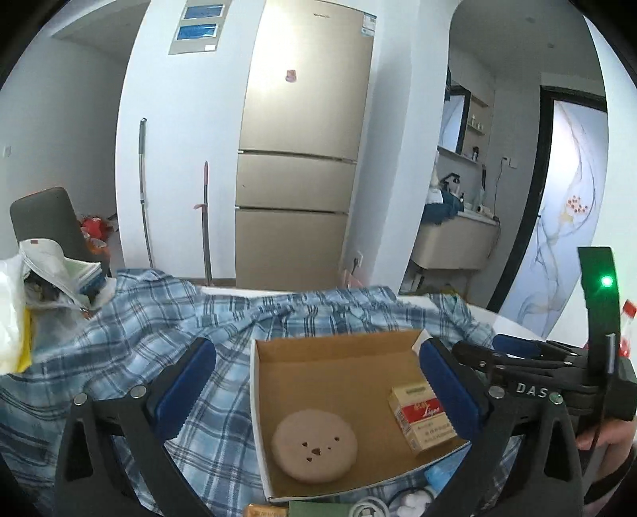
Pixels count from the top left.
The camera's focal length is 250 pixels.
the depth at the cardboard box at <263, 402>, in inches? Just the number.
9.1

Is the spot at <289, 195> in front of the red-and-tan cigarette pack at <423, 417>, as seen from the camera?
no

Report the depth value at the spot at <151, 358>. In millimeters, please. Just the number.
229

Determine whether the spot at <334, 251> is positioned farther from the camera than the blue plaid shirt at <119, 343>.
yes

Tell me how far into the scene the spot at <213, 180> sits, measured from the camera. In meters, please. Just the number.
1.349

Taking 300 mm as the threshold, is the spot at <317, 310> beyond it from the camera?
yes

